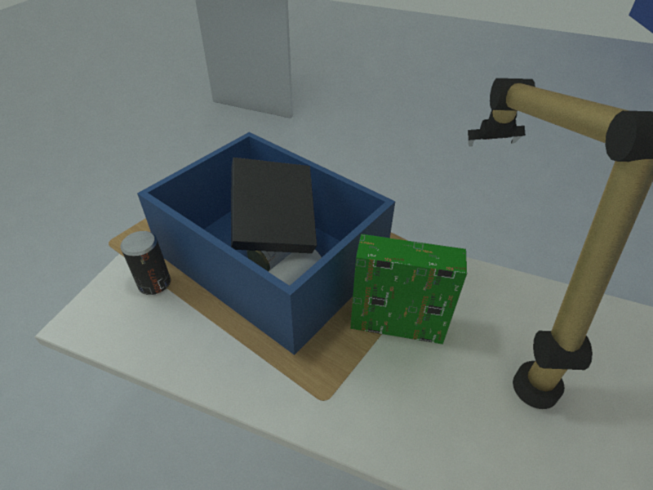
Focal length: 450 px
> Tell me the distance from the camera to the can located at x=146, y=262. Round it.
approx. 84 cm
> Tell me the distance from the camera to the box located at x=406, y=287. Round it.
approx. 74 cm
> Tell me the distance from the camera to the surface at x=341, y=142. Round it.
approx. 285 cm
